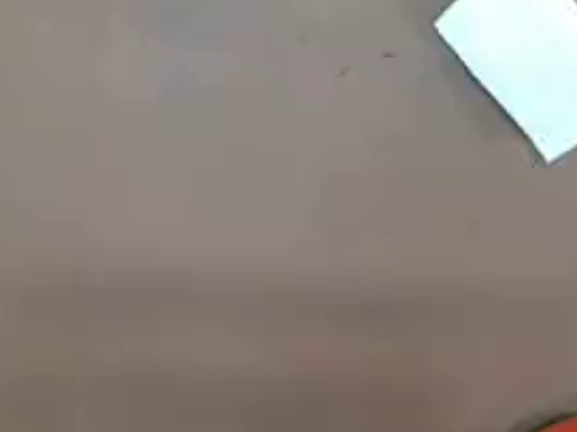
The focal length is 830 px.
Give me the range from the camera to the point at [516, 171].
62.5 centimetres

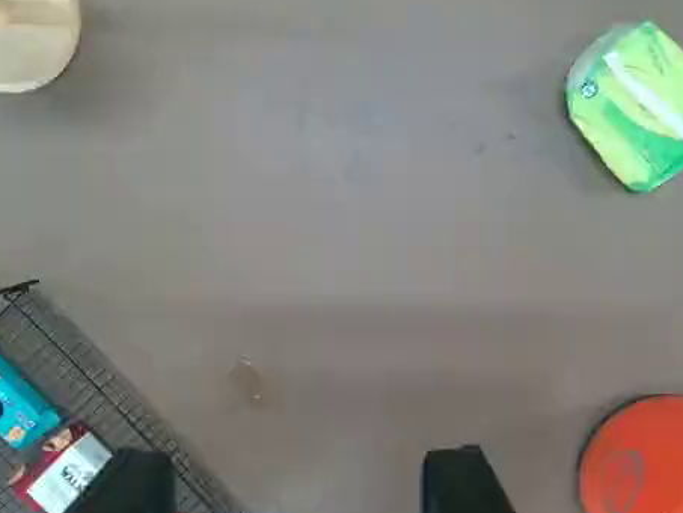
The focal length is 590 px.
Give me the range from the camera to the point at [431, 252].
60.8 centimetres

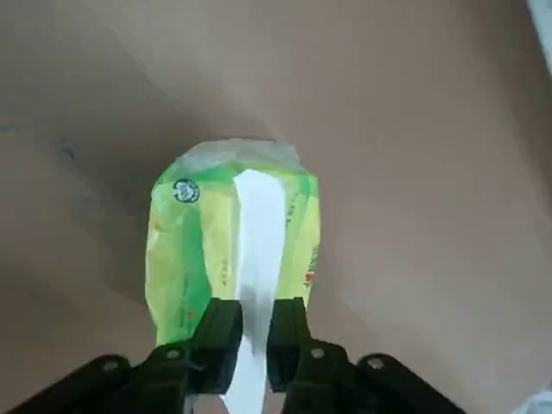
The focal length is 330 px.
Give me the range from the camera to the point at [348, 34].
22.7 centimetres

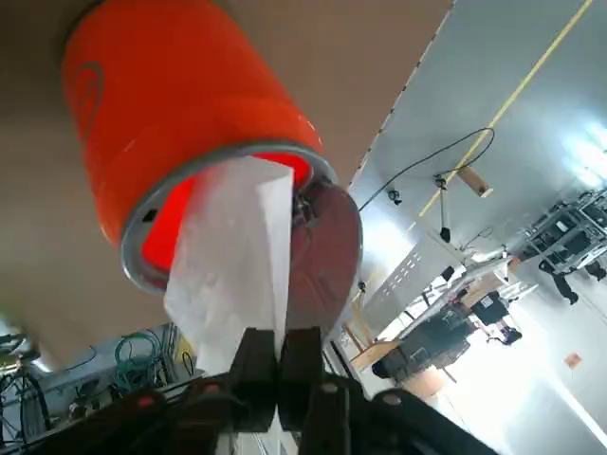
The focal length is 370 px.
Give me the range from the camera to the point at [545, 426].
408.7 centimetres

